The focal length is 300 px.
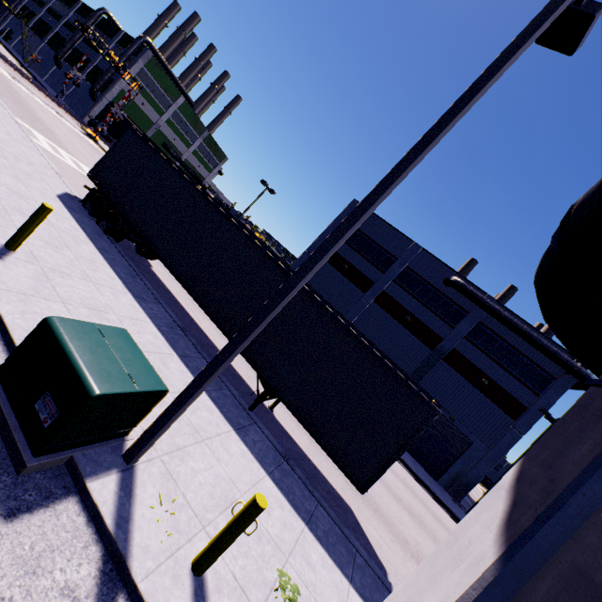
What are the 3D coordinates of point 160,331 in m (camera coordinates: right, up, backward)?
(-3.91, -0.85, -8.38)

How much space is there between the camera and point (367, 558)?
23.0 feet

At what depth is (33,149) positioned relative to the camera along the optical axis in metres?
13.4

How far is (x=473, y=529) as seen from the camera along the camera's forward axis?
3098 mm

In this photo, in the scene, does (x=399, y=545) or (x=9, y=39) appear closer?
(x=399, y=545)

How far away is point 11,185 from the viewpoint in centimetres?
866

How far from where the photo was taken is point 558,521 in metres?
2.46

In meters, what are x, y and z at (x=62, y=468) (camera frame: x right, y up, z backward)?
(-2.92, -2.06, -3.69)

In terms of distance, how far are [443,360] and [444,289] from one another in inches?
258

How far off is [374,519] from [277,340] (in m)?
6.88

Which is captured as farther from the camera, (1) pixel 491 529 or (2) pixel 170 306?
(2) pixel 170 306

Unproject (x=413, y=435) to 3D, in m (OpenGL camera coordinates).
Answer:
(2.70, -3.24, -7.23)

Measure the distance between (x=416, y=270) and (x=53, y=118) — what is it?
35.8 m

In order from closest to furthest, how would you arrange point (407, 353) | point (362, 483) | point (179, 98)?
point (362, 483) → point (407, 353) → point (179, 98)

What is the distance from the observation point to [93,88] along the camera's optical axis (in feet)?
148

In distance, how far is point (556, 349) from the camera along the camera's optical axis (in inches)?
928

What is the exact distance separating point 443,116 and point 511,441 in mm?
28014

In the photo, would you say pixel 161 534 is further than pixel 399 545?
No

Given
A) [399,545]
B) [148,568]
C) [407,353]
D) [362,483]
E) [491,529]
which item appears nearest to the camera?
[491,529]

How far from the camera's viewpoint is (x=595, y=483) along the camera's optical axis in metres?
2.46

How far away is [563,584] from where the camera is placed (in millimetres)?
2174

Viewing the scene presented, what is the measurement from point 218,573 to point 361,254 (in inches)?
1143

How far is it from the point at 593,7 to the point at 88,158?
3012 cm
